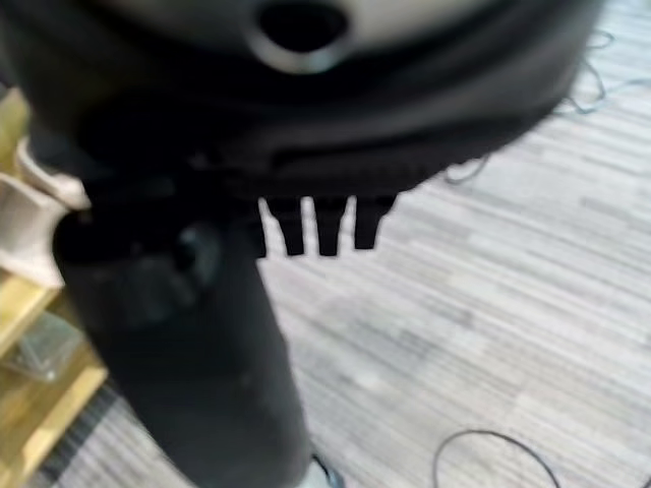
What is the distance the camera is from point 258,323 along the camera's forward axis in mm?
78

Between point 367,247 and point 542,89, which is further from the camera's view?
point 367,247

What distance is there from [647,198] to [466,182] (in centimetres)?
33.5

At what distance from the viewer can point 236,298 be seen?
70 mm

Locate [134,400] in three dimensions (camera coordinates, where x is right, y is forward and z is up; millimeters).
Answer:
(-44, 71, -34)

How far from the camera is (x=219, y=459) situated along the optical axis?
0.279ft

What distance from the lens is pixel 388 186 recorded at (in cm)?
7.0

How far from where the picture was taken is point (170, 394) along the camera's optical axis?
2.79 inches

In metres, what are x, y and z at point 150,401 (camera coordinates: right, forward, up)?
(-0.040, 0.071, -0.034)

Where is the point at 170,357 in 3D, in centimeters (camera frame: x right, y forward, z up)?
(-3.3, 6.5, -2.2)

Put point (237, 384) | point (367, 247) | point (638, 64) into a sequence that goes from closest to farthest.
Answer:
1. point (237, 384)
2. point (367, 247)
3. point (638, 64)

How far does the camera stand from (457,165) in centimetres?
6.3

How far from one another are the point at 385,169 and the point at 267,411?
0.070 meters

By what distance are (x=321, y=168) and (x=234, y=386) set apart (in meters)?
0.056

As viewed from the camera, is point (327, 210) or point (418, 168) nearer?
point (418, 168)

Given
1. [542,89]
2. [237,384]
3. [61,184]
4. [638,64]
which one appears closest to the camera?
[542,89]

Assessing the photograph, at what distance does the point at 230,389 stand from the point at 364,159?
6.2cm

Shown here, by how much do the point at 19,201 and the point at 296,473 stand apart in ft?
1.519

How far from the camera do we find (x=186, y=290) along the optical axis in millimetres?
60

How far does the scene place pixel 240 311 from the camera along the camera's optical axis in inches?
2.81

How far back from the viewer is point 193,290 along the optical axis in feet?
0.200

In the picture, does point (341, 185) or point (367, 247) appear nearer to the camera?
point (341, 185)

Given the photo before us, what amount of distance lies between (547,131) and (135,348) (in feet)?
2.858
